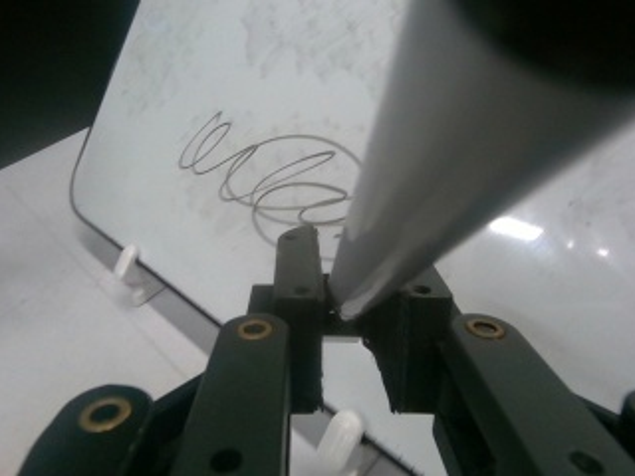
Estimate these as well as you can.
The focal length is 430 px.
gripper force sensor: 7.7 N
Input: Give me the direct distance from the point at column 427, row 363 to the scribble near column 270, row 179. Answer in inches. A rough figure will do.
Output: 6 in
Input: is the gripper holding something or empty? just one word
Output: holding
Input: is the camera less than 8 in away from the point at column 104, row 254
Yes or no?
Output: No
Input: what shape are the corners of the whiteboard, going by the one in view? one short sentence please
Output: the corner is rounded.
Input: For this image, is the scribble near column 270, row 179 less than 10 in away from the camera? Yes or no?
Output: Yes
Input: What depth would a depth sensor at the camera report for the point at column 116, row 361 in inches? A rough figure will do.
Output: 9 in
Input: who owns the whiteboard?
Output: can't tell from the photo
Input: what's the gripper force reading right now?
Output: it's 7.7 N
